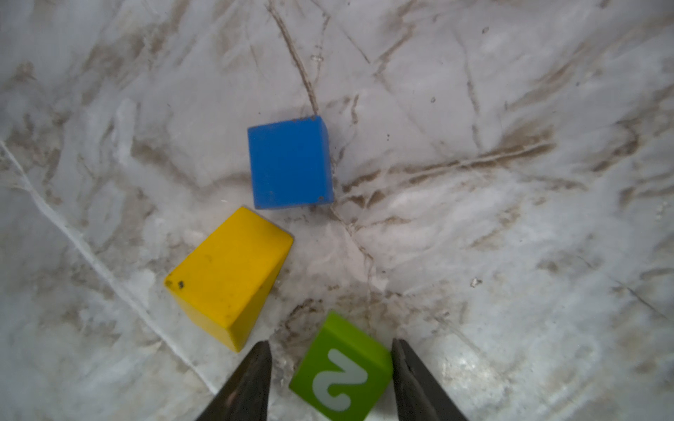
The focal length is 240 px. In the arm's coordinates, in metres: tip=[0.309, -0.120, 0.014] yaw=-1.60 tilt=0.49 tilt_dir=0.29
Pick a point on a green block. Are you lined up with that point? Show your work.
Green block: at (345, 372)
Where the gripper would land: (331, 359)
Gap right in the image ≈ 0.006 m
Gap up in the image ≈ -0.001 m
Image right, in the arm's axes = (cos(yaw), sin(yaw)) = (cos(-1.60), sin(-1.60)) = (-0.029, -1.000)
Image up, in the arm's axes = (-sin(yaw), cos(yaw)) = (1.000, -0.029)
Move = gap right * image right + gap up * image up = 0.006 * (-0.029, -1.000) + (-0.001) * (1.000, -0.029) = (-0.001, -0.006) m
Target = tip + move = (0.309, -0.120) + (-0.001, -0.006) = (0.308, -0.126) m
Distance to move = sqrt((-0.001)^2 + (-0.006)^2) = 0.006 m
Lined up (within 0.02 m)? 0.006 < 0.02, so yes
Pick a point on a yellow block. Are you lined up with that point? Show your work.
Yellow block: at (221, 282)
Where the gripper would land: (331, 359)
Gap right in the image ≈ -0.039 m
Gap up in the image ≈ 0.030 m
Image right, in the arm's axes = (cos(yaw), sin(yaw)) = (cos(-1.60), sin(-1.60)) = (-0.029, -1.000)
Image up, in the arm's axes = (-sin(yaw), cos(yaw)) = (1.000, -0.029)
Move = gap right * image right + gap up * image up = -0.039 * (-0.029, -1.000) + 0.030 * (1.000, -0.029) = (0.031, 0.038) m
Target = tip + move = (0.309, -0.120) + (0.031, 0.038) = (0.340, -0.082) m
Distance to move = sqrt(0.031^2 + 0.038^2) = 0.049 m
Lined up (within 0.02 m)? 0.049 >= 0.02, so no
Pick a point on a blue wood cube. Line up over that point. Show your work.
Blue wood cube: at (291, 171)
Where the gripper would land: (331, 359)
Gap right in the image ≈ -0.014 m
Gap up in the image ≈ 0.068 m
Image right, in the arm's axes = (cos(yaw), sin(yaw)) = (cos(-1.60), sin(-1.60)) = (-0.029, -1.000)
Image up, in the arm's axes = (-sin(yaw), cos(yaw)) = (1.000, -0.029)
Move = gap right * image right + gap up * image up = -0.014 * (-0.029, -1.000) + 0.068 * (1.000, -0.029) = (0.068, 0.012) m
Target = tip + move = (0.309, -0.120) + (0.068, 0.012) = (0.377, -0.108) m
Distance to move = sqrt(0.068^2 + 0.012^2) = 0.069 m
Lined up already (within 0.02 m)? 0.069 >= 0.02, so no
